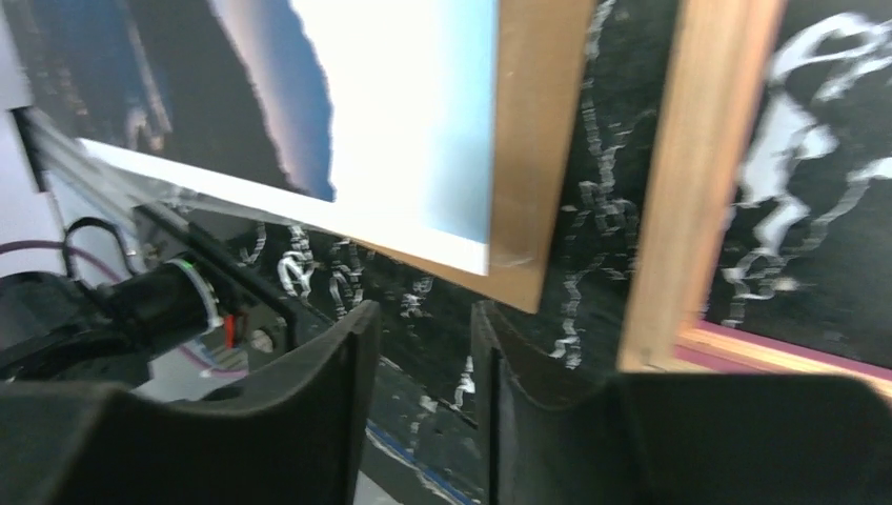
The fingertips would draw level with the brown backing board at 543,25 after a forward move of 7.2 centimetres.
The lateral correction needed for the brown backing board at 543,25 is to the right.
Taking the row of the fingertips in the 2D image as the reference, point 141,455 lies below it.
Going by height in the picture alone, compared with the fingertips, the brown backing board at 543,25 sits higher.
